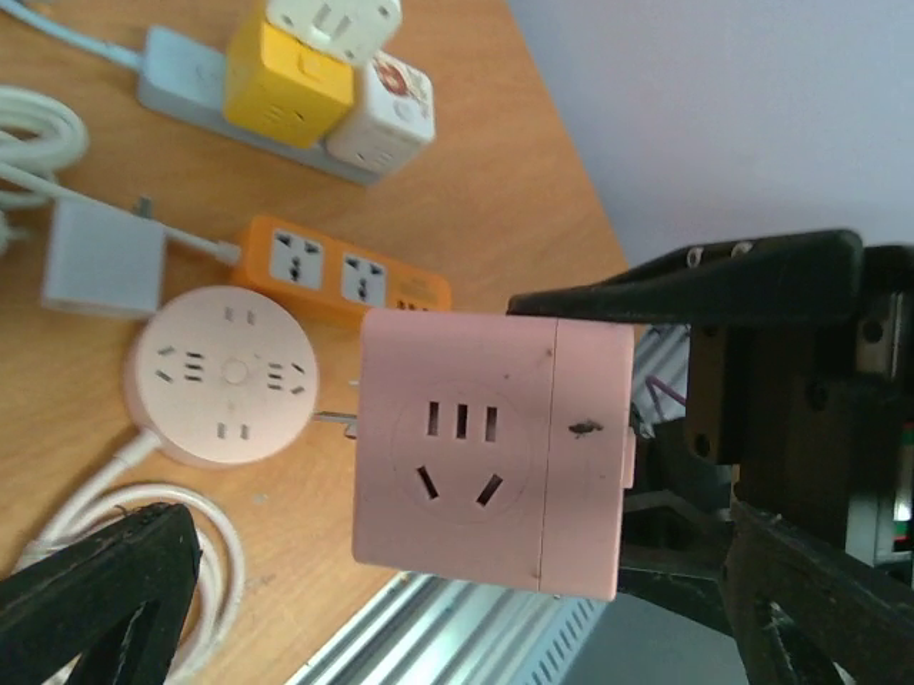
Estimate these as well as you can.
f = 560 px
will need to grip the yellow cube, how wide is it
7.9 cm, roughly.
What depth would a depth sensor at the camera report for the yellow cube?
The camera is 32.4 cm from the yellow cube.
